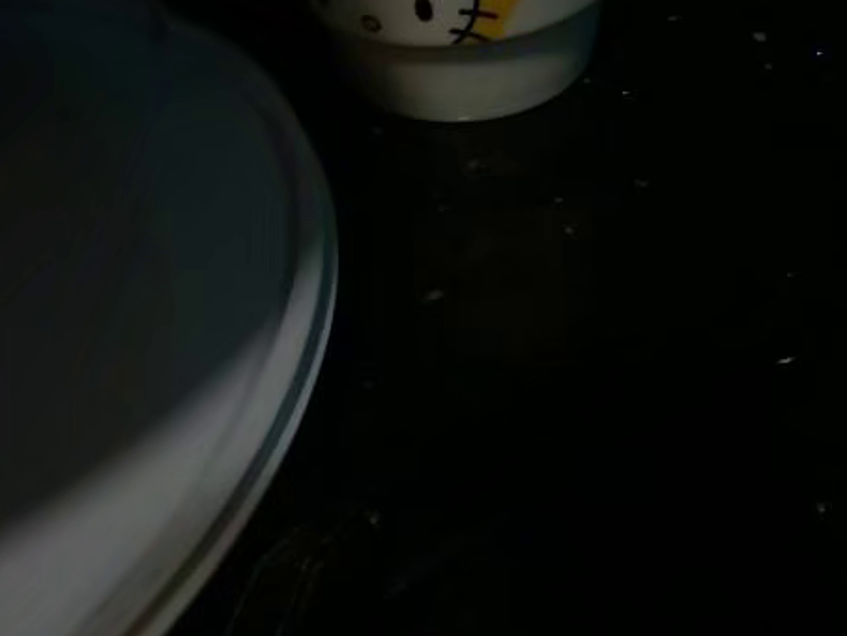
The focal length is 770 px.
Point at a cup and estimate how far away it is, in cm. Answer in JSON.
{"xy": [434, 43], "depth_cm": 17.0}
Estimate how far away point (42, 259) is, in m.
0.14
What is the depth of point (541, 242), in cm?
16.4
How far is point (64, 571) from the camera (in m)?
0.10
